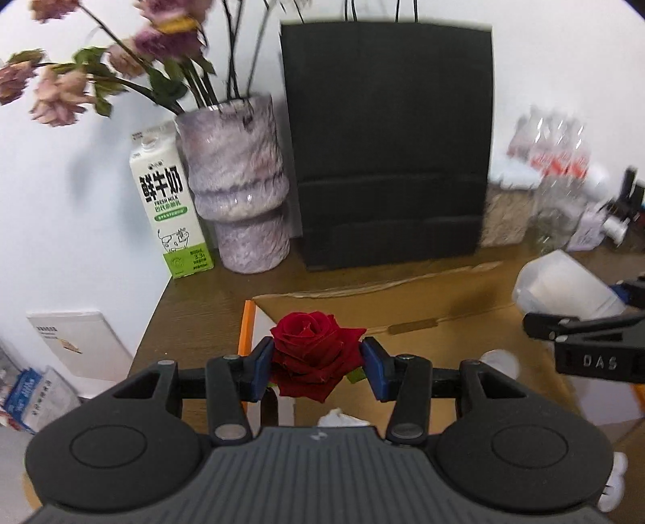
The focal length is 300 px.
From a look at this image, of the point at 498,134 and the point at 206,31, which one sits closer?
the point at 206,31

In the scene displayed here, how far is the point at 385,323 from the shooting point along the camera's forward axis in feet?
1.052

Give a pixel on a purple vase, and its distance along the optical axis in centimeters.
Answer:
(238, 190), 35.0 centimeters

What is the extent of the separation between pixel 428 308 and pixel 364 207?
0.155 metres

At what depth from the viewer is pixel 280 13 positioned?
31.1cm

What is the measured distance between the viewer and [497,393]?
0.255 ft

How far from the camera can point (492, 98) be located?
11.06 inches

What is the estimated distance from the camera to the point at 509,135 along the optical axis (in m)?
0.422

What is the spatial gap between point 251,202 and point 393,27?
27.9cm

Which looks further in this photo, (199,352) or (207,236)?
(207,236)

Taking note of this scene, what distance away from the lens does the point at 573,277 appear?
6.41 inches

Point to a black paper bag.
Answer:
[387,141]

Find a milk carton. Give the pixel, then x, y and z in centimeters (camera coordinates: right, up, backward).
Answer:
[169,202], at (-21.4, 9.6, -38.3)

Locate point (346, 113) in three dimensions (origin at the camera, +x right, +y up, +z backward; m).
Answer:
(0.031, 0.182, -0.315)

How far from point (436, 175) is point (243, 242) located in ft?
0.906

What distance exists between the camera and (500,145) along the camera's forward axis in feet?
1.432

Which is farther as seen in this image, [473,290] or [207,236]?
[207,236]

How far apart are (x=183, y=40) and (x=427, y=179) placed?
325 mm

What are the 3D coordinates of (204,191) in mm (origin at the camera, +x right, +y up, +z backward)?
(-145, 98, -349)

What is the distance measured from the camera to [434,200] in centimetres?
37.8

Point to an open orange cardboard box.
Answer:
(444,306)
